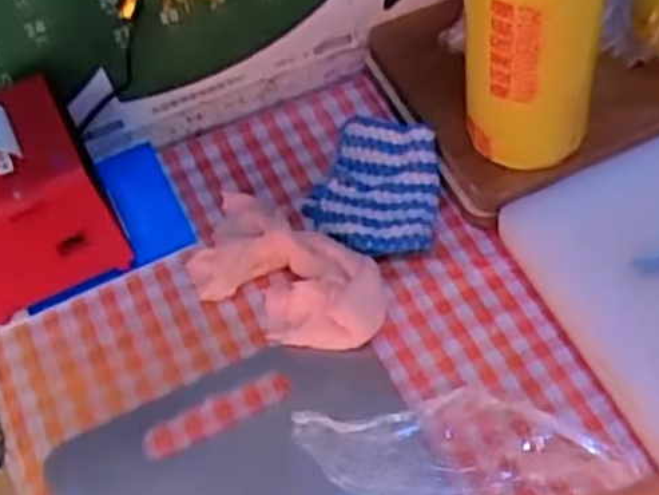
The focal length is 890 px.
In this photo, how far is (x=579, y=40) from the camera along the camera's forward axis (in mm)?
596

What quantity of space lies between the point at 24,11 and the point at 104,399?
291 millimetres

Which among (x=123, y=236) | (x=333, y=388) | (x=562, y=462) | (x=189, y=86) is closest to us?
(x=562, y=462)

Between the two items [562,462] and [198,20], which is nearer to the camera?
[562,462]

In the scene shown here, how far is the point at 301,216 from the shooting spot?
2.465 ft

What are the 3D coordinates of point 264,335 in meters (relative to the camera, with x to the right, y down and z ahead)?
(-0.048, 0.066, 0.683)

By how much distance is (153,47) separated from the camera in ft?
2.52

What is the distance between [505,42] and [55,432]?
0.42 meters

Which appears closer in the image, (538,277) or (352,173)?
(538,277)

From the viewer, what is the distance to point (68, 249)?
69.1 centimetres

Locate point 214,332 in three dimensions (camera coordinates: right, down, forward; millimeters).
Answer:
(-86, 65, 693)

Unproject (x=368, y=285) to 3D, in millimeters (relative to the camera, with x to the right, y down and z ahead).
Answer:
(29, 28, 659)

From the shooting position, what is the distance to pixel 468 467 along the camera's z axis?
58.4cm

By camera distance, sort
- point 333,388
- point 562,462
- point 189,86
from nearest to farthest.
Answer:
point 562,462, point 333,388, point 189,86

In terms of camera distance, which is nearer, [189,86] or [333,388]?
[333,388]

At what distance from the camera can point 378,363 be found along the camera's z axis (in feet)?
2.15

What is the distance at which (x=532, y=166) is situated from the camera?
2.251 ft

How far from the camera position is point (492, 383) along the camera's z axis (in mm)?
625

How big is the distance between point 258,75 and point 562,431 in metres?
0.43

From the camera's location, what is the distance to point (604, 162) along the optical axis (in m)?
0.70

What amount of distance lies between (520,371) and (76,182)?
0.34m

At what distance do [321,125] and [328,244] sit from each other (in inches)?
6.29

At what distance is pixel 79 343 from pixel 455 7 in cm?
45.2
